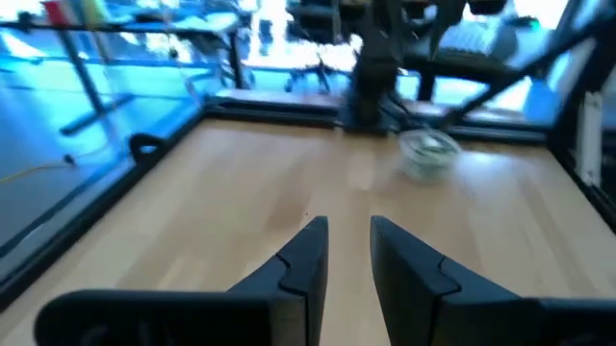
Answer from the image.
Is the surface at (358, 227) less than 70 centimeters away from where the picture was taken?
yep
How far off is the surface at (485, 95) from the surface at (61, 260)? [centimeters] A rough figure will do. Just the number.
72
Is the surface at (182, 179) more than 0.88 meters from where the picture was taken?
nope
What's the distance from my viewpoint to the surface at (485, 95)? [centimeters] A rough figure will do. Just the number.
58
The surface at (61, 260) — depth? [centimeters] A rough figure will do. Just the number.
39
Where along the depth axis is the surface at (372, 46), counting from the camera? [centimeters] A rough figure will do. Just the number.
56
